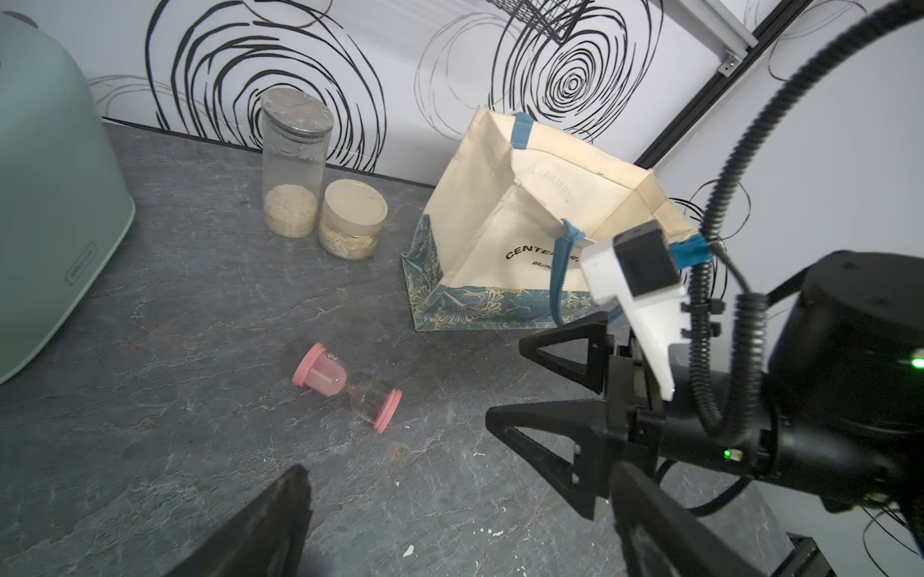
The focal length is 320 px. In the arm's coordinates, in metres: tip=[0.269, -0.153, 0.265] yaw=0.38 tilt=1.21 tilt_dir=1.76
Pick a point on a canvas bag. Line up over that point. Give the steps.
Canvas bag: at (476, 261)
Spot straight below the gripper: (321, 542)
Error right in the image ≈ 0.085 m
Error up in the image ≈ 0.233 m
Image right, in the arm's axes = (cos(yaw), sin(yaw)) = (cos(0.38), sin(0.38)) = (0.929, 0.371)
Image up, in the arm's axes = (-sin(yaw), cos(yaw)) = (-0.371, 0.929)
Move = error right × image right + error up × image up = 0.085 × (0.929, 0.371) + 0.233 × (-0.371, 0.929) = (-0.007, 0.248) m
Target = tip + move = (0.269, -0.153) + (-0.007, 0.248) = (0.262, 0.095) m
Length of the move = √((-0.007)² + 0.248²) = 0.248 m
Lined up already (within 0.02 m)? 0.248 ≥ 0.02, so no
